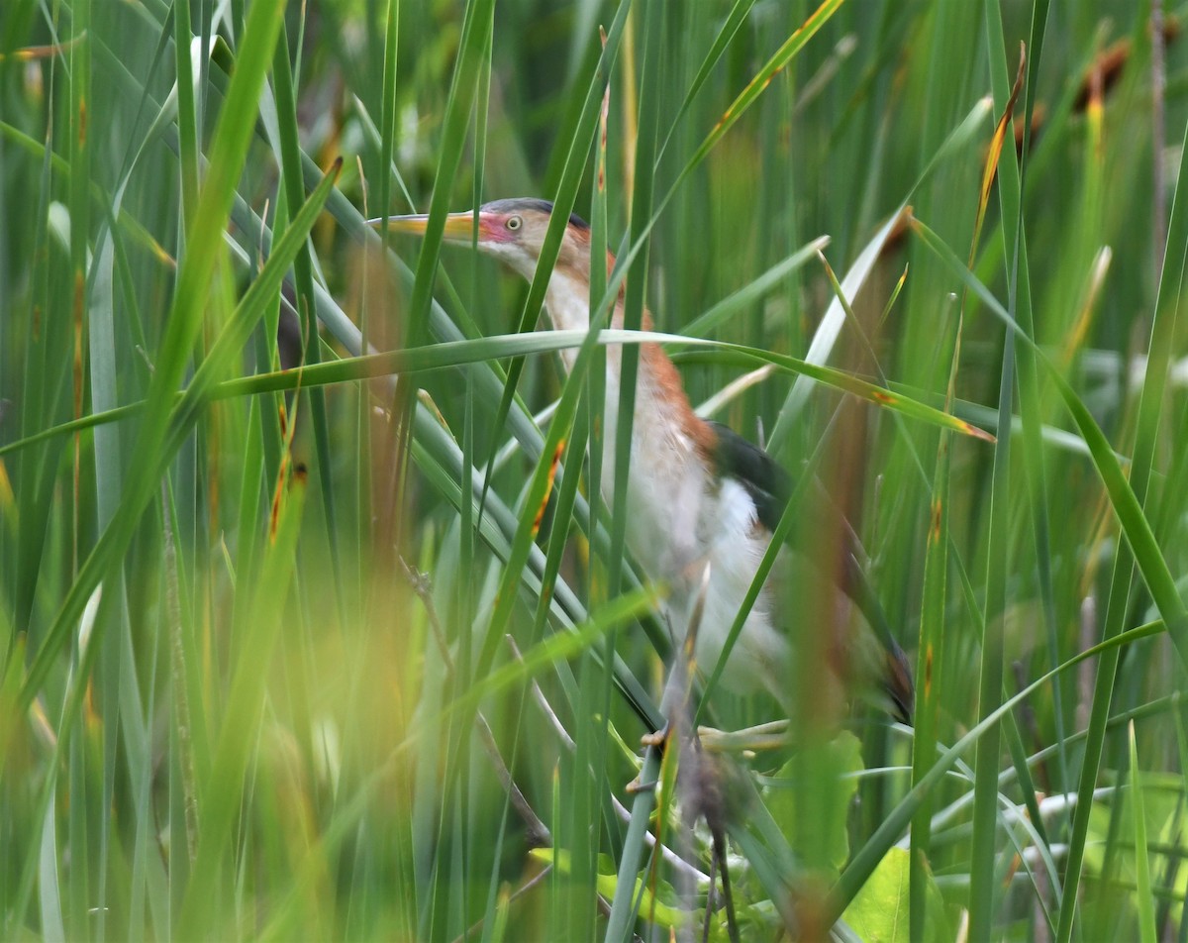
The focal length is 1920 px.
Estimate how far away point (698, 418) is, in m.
0.696
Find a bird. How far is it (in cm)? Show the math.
Pixel: (690, 483)
Edge pixels: (486, 207), (904, 721)
Apparent size = √((904 − 486)² + (721 − 207)²) = 663 px
True size ≈ 24.0 cm
Distance from the camera = focal length × true size ÷ apparent size = 1920 × 24.0 ÷ 663 = 69.5 cm
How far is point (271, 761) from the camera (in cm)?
51.4
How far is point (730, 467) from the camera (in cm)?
71.1
